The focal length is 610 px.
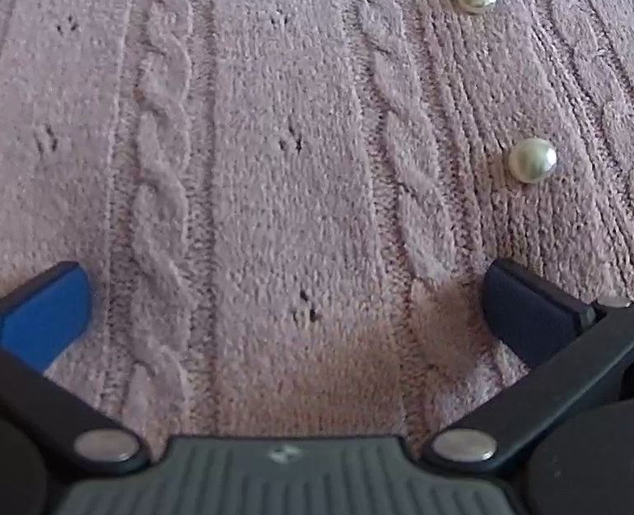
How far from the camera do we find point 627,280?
15.0cm

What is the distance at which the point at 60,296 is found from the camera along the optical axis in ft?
0.400

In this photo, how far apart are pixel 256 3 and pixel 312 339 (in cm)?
11.5

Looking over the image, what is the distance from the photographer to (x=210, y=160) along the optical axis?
0.162m

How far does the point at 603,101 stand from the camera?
0.587 feet

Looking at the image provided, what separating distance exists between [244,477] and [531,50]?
16.8cm

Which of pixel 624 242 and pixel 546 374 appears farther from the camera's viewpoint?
pixel 624 242

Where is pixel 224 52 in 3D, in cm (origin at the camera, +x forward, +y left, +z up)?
(17.8, 2.8, 6.2)

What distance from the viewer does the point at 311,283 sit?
147 millimetres

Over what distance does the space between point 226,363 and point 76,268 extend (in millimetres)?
40

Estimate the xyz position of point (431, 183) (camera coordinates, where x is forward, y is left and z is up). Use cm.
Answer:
(16.1, -3.1, 1.9)

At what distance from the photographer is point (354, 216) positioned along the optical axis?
0.513 feet

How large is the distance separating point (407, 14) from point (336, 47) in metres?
0.031

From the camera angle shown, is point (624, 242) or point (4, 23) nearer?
point (624, 242)

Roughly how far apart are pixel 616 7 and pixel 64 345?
8.56 inches

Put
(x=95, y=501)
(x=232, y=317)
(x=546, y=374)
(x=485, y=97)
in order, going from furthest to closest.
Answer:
(x=485, y=97) > (x=232, y=317) > (x=546, y=374) > (x=95, y=501)

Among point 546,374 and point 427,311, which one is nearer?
point 546,374

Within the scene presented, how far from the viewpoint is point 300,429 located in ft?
0.444

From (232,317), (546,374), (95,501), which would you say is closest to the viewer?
(95,501)

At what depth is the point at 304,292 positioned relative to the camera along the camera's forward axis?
0.479 ft

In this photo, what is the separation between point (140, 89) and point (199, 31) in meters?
0.030

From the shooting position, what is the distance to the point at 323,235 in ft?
0.502

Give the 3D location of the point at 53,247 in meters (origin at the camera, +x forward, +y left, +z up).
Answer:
(0.146, 0.066, 0.000)
